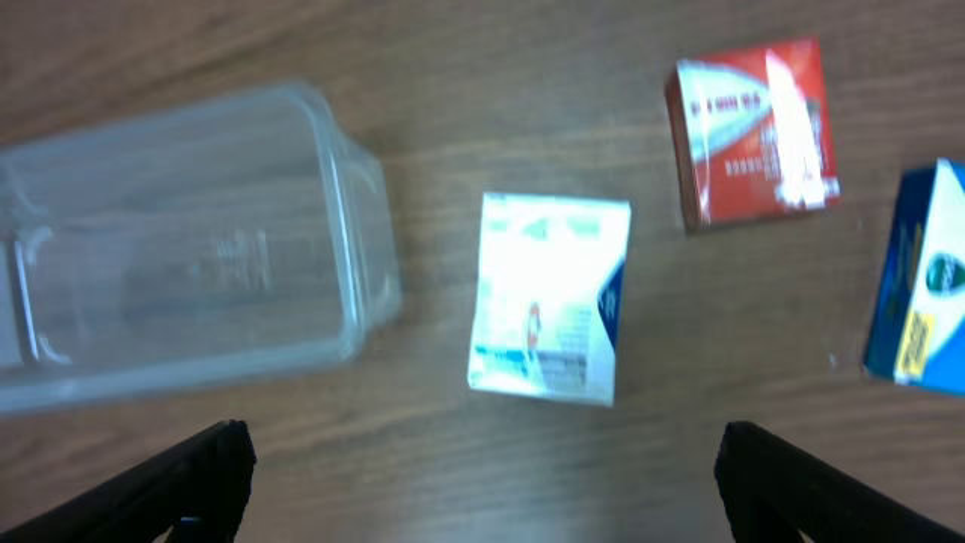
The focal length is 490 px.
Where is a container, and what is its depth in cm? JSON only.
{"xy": [199, 272], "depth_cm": 34.4}
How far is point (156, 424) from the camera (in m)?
0.352
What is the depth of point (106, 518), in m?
0.061
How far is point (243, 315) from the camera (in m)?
0.339
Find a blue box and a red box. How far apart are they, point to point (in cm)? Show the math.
Blue box: pixel (915, 341), depth ≈ 24.5 cm
Red box: pixel (745, 95), depth ≈ 25.6 cm
Offset across the image ≈ 15.2 cm
Depth offset = 25.6 − 24.5 = 1.1 cm
Total distance = √(offset across the image² + depth offset²) = √(15.2² + 1.1²) = 15.2 cm
